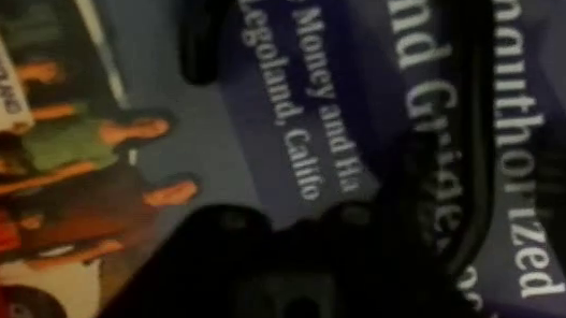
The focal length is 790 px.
### I'd like the distance from the camera to the spot at [560, 111]. Measure in inches.
6.3 in

### I'd like the distance from the camera to the spot at [83, 88]. Measure in inches.
5.9 in

### I'd like the distance from the camera to the spot at [207, 150]. Measure in inches.
6.3 in

